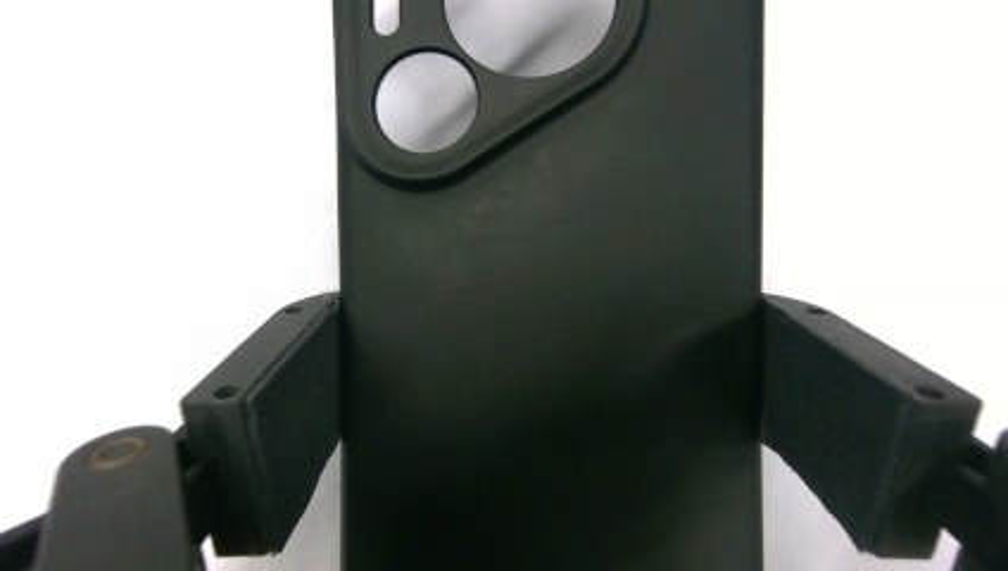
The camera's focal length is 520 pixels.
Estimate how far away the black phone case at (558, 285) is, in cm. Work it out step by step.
Actual span ≈ 6.8 cm
Opposite edges: (343, 285), (759, 285)
Span in pixels = 759 − 343 = 416 px
Depth = focal length × actual span / span in pixels = 520 × 6.8 / 416 = 8.5 cm
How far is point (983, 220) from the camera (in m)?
0.123
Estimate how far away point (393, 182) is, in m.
0.080
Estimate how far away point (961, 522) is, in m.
0.057
